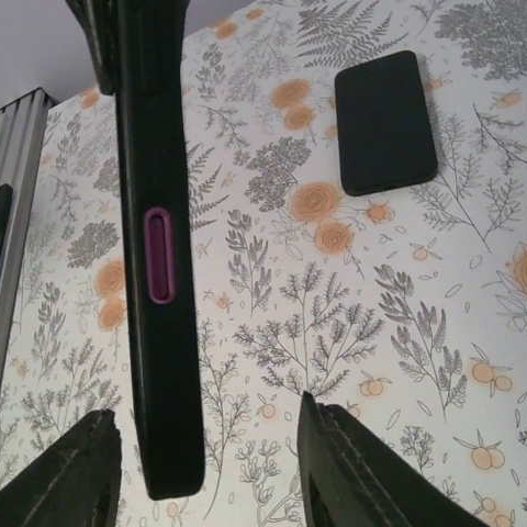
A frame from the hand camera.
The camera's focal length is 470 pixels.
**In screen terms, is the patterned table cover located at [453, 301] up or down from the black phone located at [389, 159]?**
down

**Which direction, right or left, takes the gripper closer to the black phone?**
right

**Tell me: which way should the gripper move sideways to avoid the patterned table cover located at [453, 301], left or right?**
left

